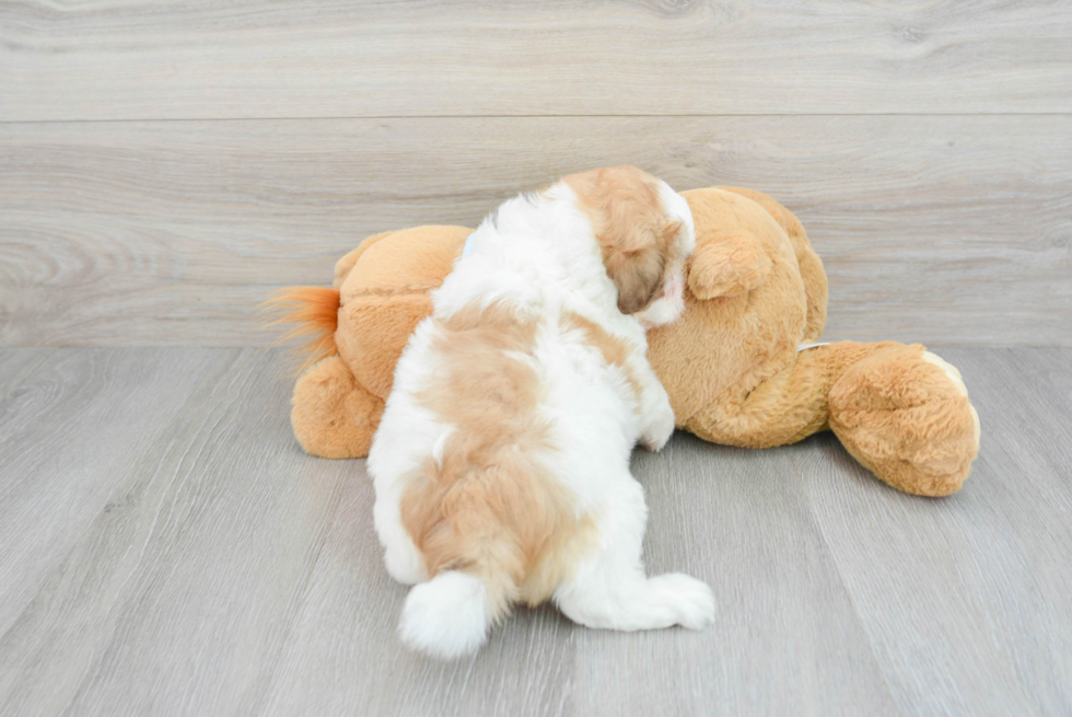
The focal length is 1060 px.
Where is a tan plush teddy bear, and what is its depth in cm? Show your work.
Location: (695, 357)
Edges: (279, 302), (963, 384)
Apparent size = sqrt((963 - 279)^2 + (384 - 302)^2) = 689 px
Physical size ≈ 45.4 cm
Distance = focal length * physical size / apparent size = 1060 * 45.4 / 689 = 69.8 cm
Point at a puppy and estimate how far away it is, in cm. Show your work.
Location: (538, 419)
Edges: (476, 649), (597, 170)
Apparent size = sqrt((597 - 476)^2 + (649 - 170)^2) = 494 px
Physical size ≈ 27.5 cm
Distance = focal length * physical size / apparent size = 1060 * 27.5 / 494 = 59.0 cm
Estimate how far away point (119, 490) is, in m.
0.710
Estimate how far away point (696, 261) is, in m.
0.650
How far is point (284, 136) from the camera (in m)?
0.797
